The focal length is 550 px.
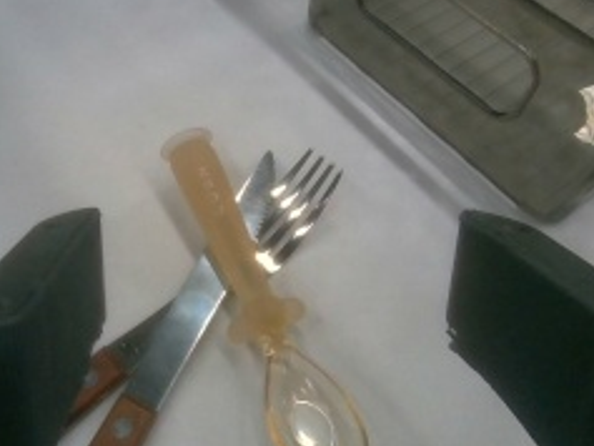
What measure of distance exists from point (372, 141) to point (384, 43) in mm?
41

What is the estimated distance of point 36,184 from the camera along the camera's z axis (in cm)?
21.4

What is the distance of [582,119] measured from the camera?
18.2 cm

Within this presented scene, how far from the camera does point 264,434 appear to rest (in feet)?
0.577

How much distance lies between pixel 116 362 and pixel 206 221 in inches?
2.21

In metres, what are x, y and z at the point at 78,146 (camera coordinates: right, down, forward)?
(-0.094, -0.033, 0.225)

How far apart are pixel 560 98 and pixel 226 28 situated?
15.7cm

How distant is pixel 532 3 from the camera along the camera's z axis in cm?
17.3

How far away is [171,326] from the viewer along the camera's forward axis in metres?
0.183

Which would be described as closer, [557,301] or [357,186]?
[557,301]

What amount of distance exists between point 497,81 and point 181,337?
0.183 meters

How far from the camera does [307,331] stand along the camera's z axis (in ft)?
0.637

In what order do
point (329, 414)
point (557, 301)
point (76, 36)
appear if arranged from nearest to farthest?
point (557, 301), point (329, 414), point (76, 36)

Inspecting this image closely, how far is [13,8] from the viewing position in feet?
0.872

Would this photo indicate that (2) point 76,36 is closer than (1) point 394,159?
No

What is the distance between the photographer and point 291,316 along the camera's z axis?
0.607 feet

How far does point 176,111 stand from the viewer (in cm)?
24.0

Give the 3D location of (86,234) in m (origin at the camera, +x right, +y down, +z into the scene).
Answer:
(-0.034, 0.002, 0.085)

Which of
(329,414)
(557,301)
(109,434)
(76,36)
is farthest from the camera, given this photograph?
(76,36)

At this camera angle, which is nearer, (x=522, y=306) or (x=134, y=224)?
(x=522, y=306)

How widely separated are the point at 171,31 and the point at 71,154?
0.086m

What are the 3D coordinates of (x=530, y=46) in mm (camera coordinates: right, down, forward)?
(73, -56, 181)

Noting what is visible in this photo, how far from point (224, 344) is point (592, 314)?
135 mm
